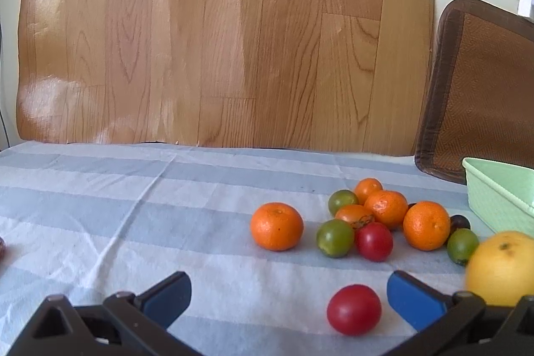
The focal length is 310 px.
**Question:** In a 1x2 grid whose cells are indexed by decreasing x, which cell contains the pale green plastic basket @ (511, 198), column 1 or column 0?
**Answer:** column 0

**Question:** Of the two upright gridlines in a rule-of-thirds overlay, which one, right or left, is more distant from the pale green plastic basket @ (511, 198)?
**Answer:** left

